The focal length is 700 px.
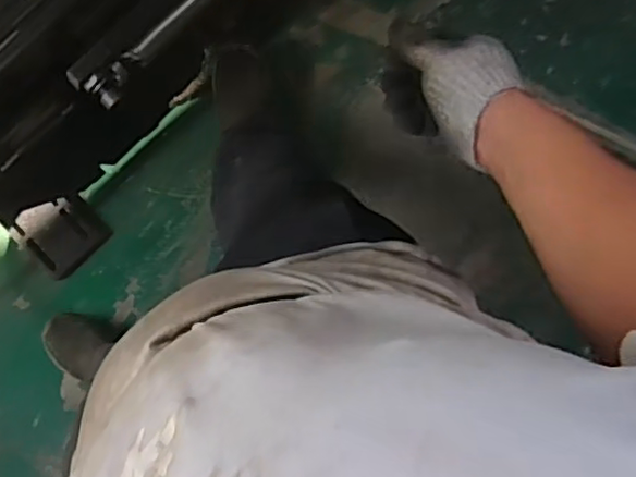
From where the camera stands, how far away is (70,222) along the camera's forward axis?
134.3 centimetres

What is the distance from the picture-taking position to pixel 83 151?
1347 millimetres

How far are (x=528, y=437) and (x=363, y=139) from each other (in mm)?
1408

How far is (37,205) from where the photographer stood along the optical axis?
1313 millimetres

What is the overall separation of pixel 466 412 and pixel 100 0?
314 millimetres

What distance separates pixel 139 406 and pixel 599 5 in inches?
65.39

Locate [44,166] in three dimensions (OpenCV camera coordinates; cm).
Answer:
(-55.0, -14.4, 130.8)

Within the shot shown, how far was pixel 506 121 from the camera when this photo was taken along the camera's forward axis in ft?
1.85

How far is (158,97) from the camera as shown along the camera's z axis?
1385 mm

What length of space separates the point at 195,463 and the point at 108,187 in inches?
46.87

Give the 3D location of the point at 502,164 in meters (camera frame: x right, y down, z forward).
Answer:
(0.129, -0.058, 0.576)

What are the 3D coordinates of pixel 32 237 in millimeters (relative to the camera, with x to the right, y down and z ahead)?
(-573, 1, 1308)

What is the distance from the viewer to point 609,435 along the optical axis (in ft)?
0.70

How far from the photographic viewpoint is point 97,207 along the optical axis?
137.0 centimetres

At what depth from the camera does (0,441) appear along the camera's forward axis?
1.31 m

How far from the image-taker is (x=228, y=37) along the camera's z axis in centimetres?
138.7

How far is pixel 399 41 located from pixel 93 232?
901 mm
